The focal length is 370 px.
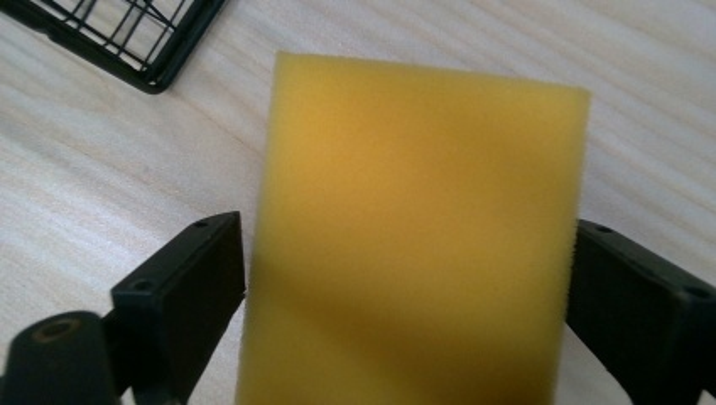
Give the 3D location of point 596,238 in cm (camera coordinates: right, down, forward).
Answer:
(4.9, 0.8, 7.5)

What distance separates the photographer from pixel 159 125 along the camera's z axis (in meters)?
0.108

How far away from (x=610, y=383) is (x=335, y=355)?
3.57 inches

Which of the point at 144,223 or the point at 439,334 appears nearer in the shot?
the point at 439,334

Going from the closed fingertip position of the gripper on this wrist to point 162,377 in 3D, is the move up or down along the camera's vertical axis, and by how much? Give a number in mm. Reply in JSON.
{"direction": "down", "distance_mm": 22}

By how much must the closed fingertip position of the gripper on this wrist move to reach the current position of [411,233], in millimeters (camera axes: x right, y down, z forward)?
(2, 0, -41)

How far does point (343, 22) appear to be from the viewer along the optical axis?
11.0 cm

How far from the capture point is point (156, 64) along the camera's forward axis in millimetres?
104

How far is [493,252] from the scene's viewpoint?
7.1 centimetres

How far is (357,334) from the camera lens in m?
0.072

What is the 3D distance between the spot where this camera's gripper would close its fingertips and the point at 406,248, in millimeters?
41

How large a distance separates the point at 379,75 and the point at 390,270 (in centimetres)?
3.8

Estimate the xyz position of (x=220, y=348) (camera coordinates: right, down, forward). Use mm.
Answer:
(-40, 43, 107)

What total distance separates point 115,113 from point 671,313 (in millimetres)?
139

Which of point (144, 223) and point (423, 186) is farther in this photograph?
point (144, 223)

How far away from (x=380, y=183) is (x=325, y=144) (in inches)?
0.52

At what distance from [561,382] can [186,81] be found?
0.468ft

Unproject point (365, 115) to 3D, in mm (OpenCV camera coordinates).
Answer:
(2, -17, 71)

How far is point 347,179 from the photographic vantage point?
0.071 metres

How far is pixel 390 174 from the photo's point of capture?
7.1 cm

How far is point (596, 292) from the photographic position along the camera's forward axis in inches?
2.92

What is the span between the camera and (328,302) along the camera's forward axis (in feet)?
0.237

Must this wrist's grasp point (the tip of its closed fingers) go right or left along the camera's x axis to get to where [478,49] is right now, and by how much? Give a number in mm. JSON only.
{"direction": "right", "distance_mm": 28}
